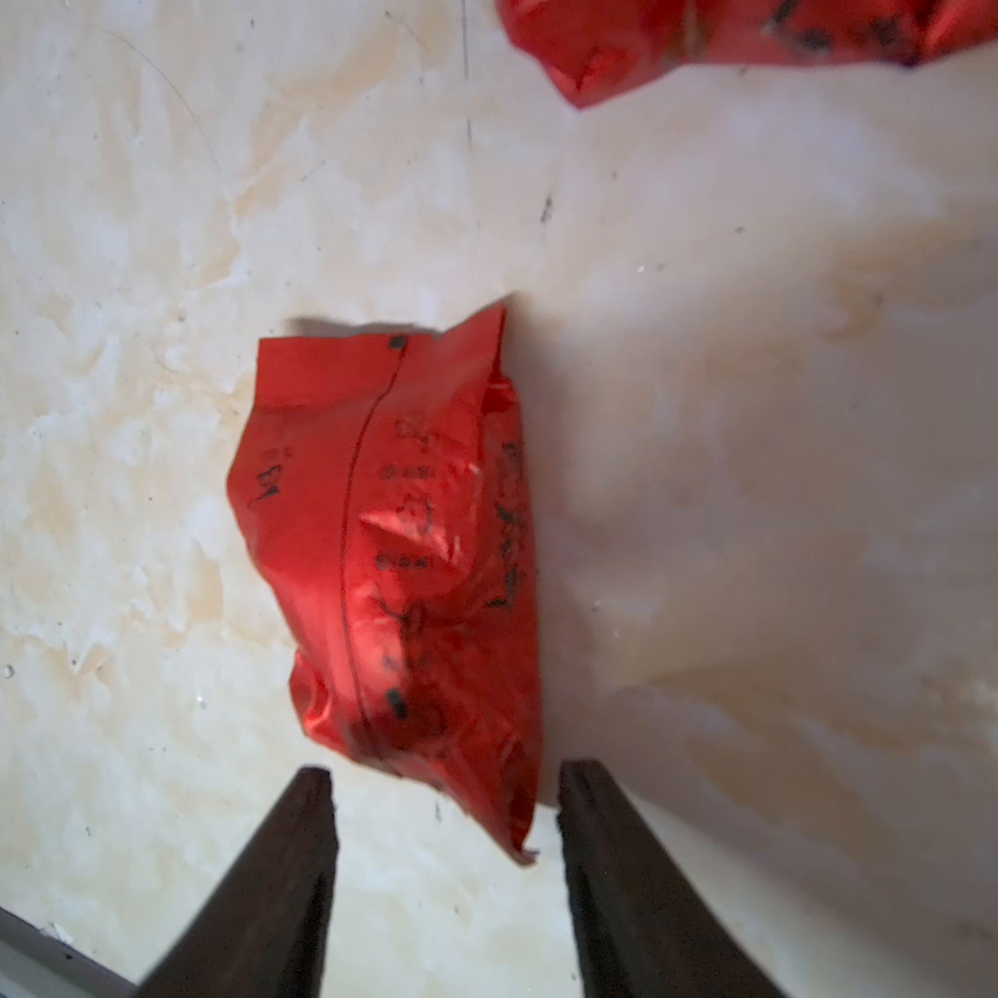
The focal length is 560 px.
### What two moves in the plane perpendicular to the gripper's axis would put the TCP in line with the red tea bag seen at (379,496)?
Left by 0.010 m, up by 0.050 m.

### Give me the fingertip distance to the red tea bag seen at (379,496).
0.052 m.

